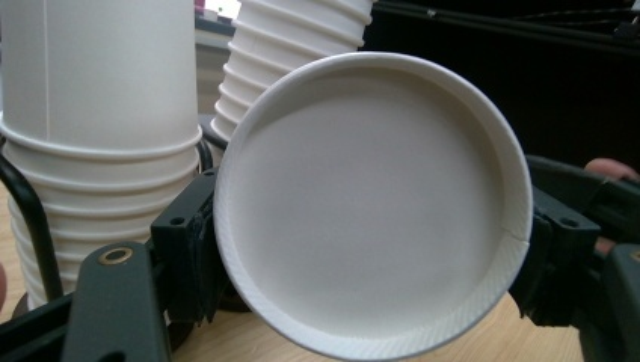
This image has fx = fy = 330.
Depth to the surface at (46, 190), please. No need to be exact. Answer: 5 in.
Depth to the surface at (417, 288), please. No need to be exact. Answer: 3 in.
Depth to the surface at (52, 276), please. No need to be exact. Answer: 6 in.
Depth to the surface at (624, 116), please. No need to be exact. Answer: 32 in.
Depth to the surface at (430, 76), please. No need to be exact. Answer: 3 in.
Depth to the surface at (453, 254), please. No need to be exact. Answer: 3 in.
